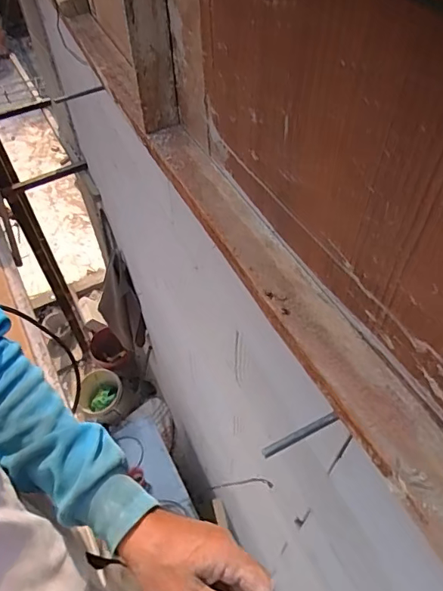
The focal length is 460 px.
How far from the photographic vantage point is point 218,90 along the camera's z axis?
49.5cm

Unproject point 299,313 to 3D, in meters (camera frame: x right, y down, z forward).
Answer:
(0.077, 0.015, 0.470)

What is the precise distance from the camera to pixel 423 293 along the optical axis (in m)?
0.346

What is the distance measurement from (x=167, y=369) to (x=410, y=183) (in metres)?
2.470

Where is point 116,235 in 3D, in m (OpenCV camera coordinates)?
(-0.528, -0.306, 2.270)

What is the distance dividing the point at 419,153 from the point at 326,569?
0.941m

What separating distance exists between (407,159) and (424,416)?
0.225 metres

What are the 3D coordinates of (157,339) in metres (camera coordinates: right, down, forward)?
(-0.353, 0.232, 2.565)

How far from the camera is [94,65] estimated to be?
2.601ft

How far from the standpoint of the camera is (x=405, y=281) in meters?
0.357

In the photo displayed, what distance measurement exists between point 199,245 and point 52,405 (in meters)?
0.586

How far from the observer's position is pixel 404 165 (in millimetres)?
301

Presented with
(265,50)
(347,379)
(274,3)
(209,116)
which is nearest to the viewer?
(274,3)

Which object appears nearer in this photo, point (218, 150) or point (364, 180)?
point (364, 180)

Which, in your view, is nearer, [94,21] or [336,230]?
[336,230]

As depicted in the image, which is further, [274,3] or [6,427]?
[6,427]

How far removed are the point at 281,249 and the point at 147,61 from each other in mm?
302

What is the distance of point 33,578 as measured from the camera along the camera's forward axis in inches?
14.09

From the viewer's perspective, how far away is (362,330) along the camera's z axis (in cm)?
44.7

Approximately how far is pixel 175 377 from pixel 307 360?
2.217 m

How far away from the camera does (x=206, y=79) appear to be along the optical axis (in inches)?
20.16

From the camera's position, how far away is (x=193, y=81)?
0.546 m

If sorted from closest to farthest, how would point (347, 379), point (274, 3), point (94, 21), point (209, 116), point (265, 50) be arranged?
point (274, 3)
point (265, 50)
point (347, 379)
point (209, 116)
point (94, 21)
